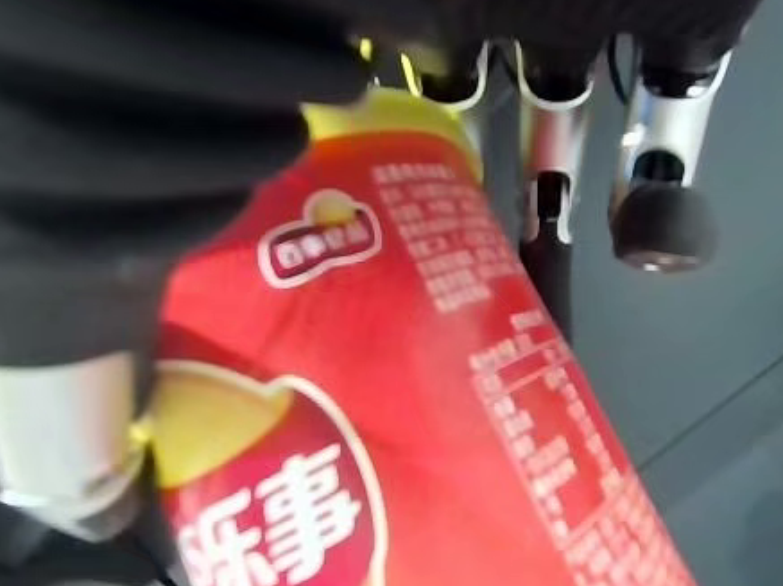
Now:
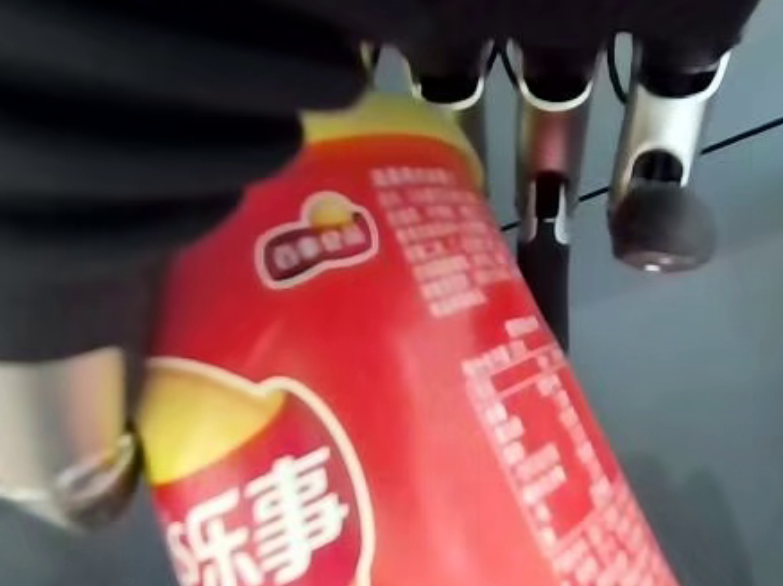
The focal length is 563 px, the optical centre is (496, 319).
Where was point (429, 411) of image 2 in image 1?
moved
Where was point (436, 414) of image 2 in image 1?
moved
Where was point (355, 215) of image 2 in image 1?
moved
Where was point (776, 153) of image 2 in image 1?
[781, 367]
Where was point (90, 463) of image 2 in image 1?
on the gripper
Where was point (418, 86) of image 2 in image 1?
on the gripper
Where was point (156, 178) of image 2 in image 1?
on the gripper
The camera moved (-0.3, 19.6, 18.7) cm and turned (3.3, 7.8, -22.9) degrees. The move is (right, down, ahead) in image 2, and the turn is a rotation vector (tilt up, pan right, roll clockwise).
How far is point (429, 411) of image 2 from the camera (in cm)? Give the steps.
Match in image 1: it moved, so can't triangulate
Depth by eye: about 7.5 cm
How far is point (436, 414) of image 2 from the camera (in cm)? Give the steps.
Match in image 1: it moved, so can't triangulate
Depth by eye: about 7.5 cm
